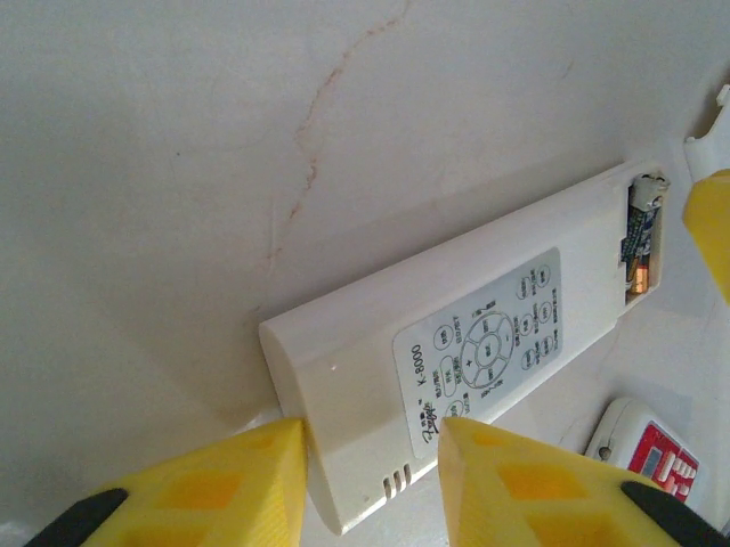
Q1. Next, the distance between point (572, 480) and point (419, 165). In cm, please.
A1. 7.6 centimeters

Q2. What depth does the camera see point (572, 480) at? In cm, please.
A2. 6.6 centimeters

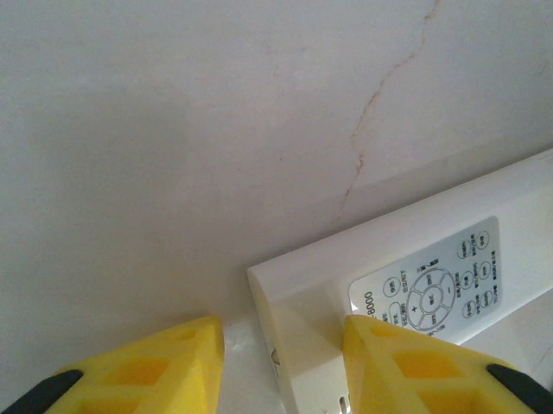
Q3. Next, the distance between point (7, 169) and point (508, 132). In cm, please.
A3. 16.1 centimeters

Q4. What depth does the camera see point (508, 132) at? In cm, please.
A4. 13.2 centimeters

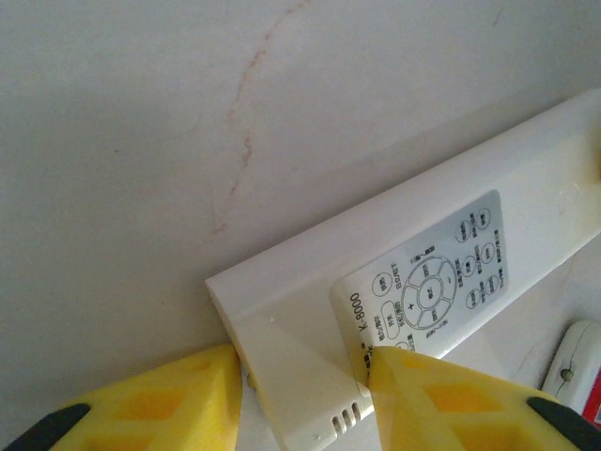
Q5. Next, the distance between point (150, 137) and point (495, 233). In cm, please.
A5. 9.5 centimeters

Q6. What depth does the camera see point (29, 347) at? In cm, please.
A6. 7.1 centimeters

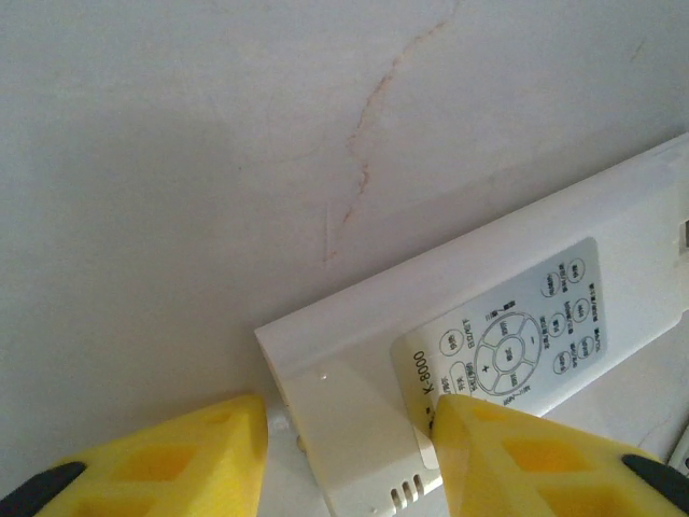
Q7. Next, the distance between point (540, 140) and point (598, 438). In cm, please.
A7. 7.6 centimeters

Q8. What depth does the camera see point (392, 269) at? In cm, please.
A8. 9.5 centimeters

